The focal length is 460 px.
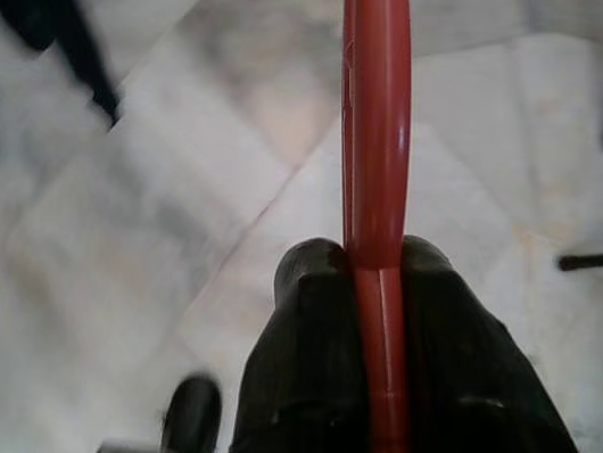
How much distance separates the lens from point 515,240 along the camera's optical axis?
716 mm

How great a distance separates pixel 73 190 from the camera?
0.673 metres

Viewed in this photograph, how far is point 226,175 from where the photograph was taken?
0.695 metres

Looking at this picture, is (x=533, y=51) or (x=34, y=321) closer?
(x=34, y=321)

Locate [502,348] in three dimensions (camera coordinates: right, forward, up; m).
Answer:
(0.027, 0.063, -0.017)

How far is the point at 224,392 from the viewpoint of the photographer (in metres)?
0.631

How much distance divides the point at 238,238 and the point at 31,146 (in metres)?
0.351

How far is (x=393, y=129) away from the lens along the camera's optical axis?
70 mm

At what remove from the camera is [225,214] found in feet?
2.233

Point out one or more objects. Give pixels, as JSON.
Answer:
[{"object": "red hanger", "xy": [377, 113]}]

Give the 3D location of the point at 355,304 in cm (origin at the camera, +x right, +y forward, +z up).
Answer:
(0.8, 7.1, -1.2)

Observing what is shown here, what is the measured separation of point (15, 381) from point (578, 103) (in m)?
0.985

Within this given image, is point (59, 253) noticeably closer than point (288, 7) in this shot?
Yes

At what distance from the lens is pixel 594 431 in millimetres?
667

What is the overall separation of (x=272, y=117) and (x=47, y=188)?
35.7cm

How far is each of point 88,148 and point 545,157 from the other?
2.431ft

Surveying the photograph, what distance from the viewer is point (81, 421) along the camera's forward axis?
60.9 centimetres

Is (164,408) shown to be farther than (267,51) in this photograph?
No
